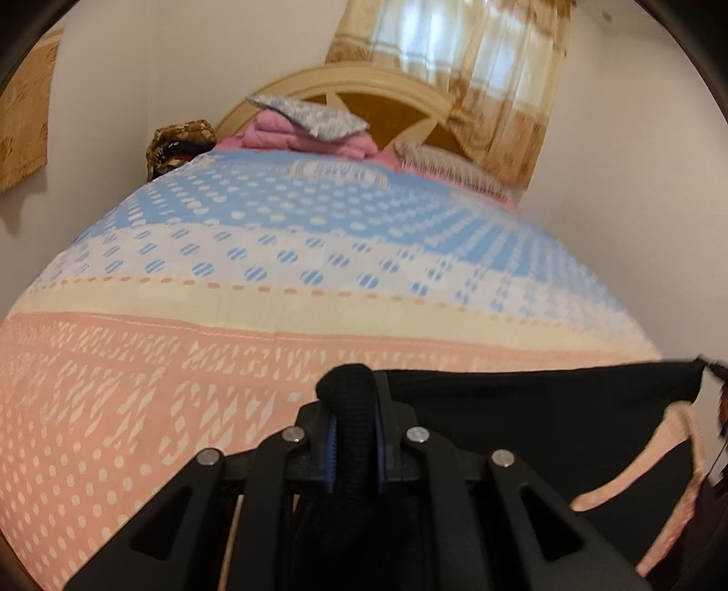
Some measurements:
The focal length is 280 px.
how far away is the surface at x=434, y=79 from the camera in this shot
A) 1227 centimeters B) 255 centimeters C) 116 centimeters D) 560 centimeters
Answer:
C
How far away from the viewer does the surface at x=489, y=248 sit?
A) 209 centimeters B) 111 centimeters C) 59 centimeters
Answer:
C
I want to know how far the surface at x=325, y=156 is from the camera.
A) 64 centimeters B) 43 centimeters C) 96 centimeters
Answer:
C
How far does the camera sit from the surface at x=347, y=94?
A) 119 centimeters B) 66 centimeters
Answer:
A
